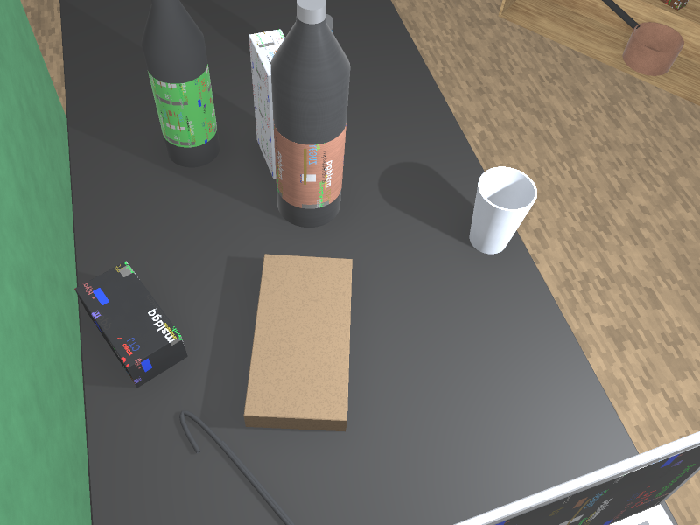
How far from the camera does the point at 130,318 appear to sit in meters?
0.718

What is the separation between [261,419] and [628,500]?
0.369 meters

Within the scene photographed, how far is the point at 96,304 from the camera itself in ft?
2.384

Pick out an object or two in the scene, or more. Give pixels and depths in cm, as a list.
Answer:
- bottle [310, 118]: 71.5 cm
- box [301, 345]: 73.4 cm
- cup [497, 220]: 79.7 cm

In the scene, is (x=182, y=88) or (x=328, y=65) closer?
(x=328, y=65)

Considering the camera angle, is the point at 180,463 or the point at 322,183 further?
the point at 322,183

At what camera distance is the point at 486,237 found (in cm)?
83.6

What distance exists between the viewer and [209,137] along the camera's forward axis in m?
0.899

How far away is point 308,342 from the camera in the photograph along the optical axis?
736 millimetres

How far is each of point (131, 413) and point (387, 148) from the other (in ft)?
1.709

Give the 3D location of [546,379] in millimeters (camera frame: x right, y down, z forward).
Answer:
(233, 139, 764)

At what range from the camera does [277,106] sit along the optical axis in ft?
2.376

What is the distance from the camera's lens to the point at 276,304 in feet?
2.504

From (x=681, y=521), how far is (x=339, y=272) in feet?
3.431

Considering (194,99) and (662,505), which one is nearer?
(662,505)

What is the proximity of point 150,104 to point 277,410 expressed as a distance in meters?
0.557

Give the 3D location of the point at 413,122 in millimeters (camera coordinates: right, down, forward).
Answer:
(99, -220, 1008)

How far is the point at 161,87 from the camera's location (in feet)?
2.662
